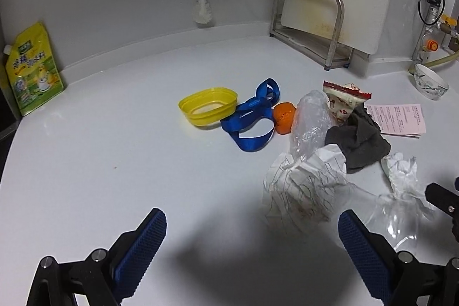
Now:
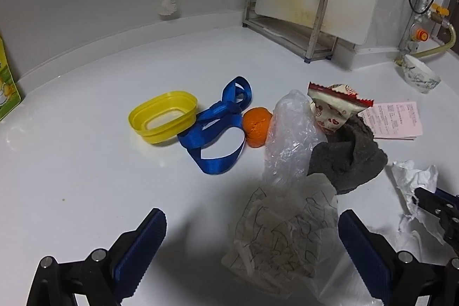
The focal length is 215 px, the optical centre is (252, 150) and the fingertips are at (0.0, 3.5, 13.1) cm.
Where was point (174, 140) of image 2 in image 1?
[217, 125]
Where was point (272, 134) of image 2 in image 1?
[296, 121]
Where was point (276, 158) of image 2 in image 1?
[299, 139]
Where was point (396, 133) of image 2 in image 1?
[402, 130]
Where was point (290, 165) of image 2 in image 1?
[310, 145]
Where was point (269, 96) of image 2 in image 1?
[294, 95]
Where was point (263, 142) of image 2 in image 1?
[289, 129]
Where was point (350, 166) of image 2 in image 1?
[354, 144]
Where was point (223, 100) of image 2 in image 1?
[256, 96]
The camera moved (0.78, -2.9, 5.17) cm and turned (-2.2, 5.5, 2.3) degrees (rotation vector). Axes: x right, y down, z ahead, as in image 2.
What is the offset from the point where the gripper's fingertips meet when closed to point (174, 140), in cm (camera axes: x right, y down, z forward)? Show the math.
In image 1: (217, 125)
Lens distortion: small
Without the rotation = (217, 125) rotated by (2.2, -5.5, -2.3) degrees = (194, 118)
Disparity in y = 118 - 140 = -22 px
Pixels from centre = 118 - 150 = -32 px
Depth = (focal length × move down - pixels from centre × move ahead) / disparity = (215 × (-2.9) - (-32) × 5.17) / (-22) = (-623.5 - (-165.44)) / (-22) = -458.06 / (-22) = 20.8 cm
Right of the camera ≈ -8.0 cm
Down from the camera ≈ -1.1 cm
From the fingertips = (right, down, depth) - fingertips = (-8.0, -1.1, 20.8) - (0.0, 3.5, 13.1) = (-8.0, -4.6, 7.7) cm
Between the fingers? no
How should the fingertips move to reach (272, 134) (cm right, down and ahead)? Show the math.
In image 1: (296, 121)
Lens distortion: small
Without the rotation = (296, 121) rotated by (2.2, -5.5, -2.3) degrees = (274, 112)
Disparity in y = 112 - 134 = -22 px
Pixels from centre = 112 - 150 = -38 px
Depth = (focal length × move down - pixels from centre × move ahead) / disparity = (215 × (-2.9) - (-38) × 5.17) / (-22) = (-623.5 - (-196.46)) / (-22) = -427.04 / (-22) = 19.4 cm
Right of the camera = (x - centre x) × depth / focal length = (272 - 252) × 19.4 / 215 = 1.8 cm
Down from the camera = (y - centre y) × depth / focal length = (134 - 150) × 19.4 / 215 = -1.4 cm
From the fingertips = (right, down, depth) - fingertips = (1.8, -1.4, 19.4) - (0.0, 3.5, 13.1) = (1.8, -4.9, 6.3) cm
Between the fingers? no
